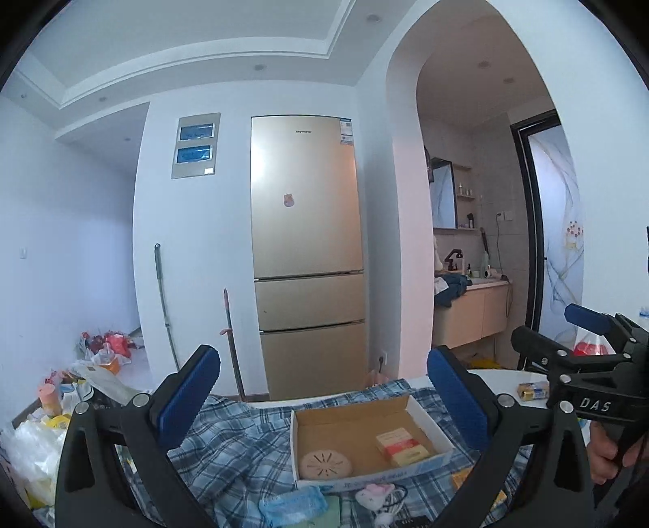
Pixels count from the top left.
camera depth of the round beige perforated disc at (325, 464):
303mm
camera depth of the blue plaid shirt at (239, 443):
348mm
camera depth of the spot at pixel (456, 402):
75mm
camera depth of the red-and-yellow small packet at (400, 443):
329mm
camera depth of the open cardboard box at (365, 435):
389mm
camera depth of the spot at pixel (435, 132):
1826mm
the spot at pixel (439, 187) camera distance:
1978mm
